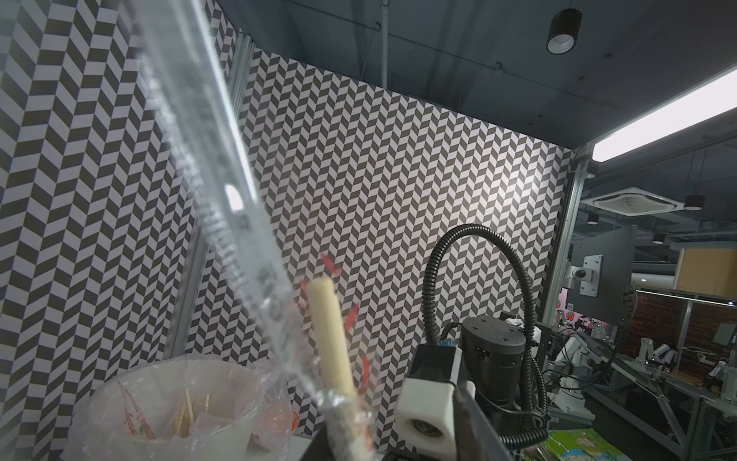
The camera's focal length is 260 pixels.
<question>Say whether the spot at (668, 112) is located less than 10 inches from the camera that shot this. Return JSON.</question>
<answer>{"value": false}</answer>
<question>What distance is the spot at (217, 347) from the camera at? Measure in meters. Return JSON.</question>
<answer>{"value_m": 0.71}</answer>
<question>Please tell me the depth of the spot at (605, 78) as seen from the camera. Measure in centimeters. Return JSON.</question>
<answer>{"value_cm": 225}</answer>
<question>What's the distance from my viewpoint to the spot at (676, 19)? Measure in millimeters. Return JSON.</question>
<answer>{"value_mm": 1701}</answer>
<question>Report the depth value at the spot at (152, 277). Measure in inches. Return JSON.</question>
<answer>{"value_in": 23}</answer>
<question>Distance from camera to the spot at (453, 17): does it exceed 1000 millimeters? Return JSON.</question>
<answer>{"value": true}</answer>
